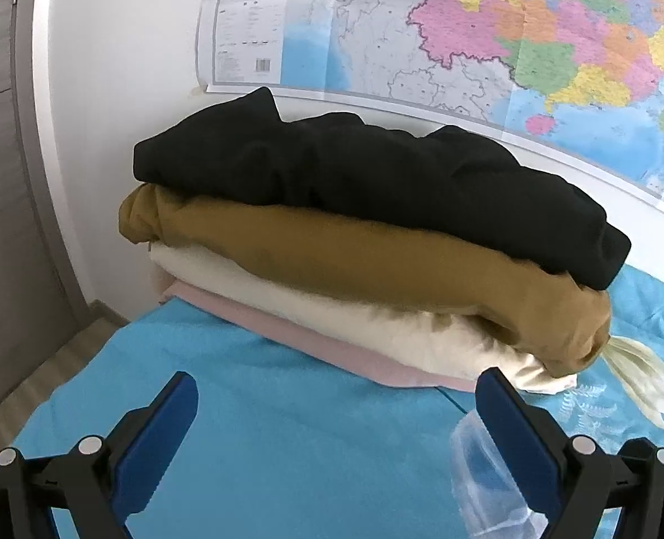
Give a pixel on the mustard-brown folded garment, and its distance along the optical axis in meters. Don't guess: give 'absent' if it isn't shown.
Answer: <361, 261>, 0.216 metres
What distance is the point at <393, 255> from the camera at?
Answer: About 0.213 metres.
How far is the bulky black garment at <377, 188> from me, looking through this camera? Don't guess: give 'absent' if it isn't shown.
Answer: About 0.210 metres.
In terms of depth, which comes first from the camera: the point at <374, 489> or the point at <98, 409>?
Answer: The point at <374, 489>.
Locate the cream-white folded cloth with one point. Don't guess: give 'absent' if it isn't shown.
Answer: <333, 322>
